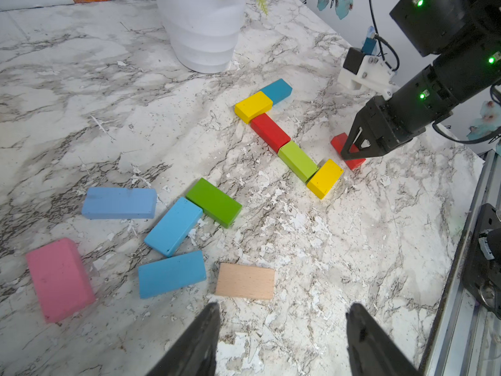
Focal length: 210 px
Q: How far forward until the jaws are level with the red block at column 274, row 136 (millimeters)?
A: 260 millimeters
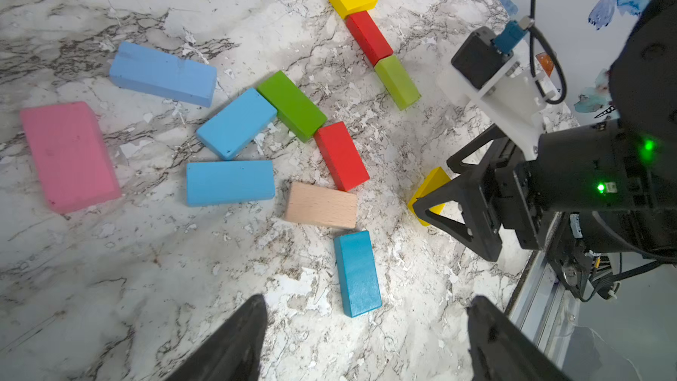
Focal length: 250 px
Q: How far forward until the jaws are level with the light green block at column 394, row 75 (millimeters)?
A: 250 millimeters
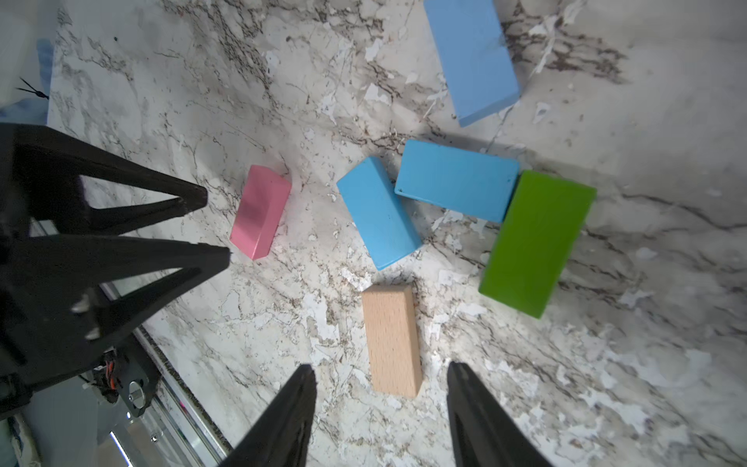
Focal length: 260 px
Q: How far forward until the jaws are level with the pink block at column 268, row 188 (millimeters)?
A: 112 millimeters
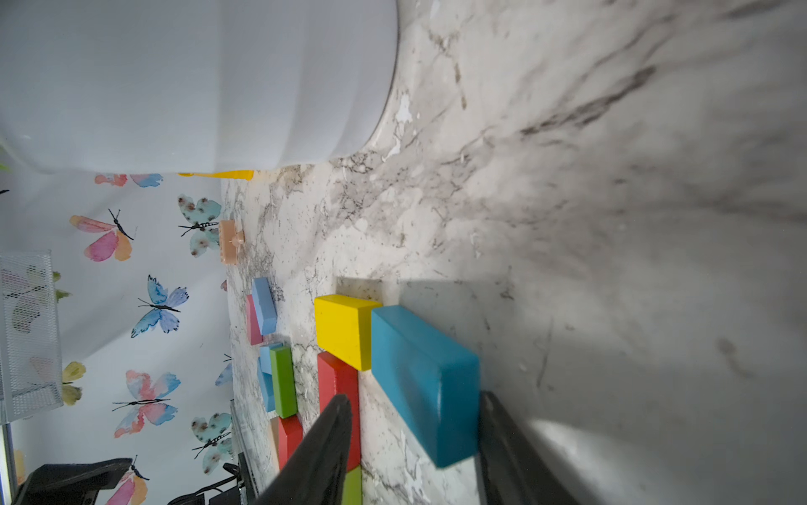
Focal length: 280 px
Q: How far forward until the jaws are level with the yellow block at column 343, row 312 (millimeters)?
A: 59 millimeters
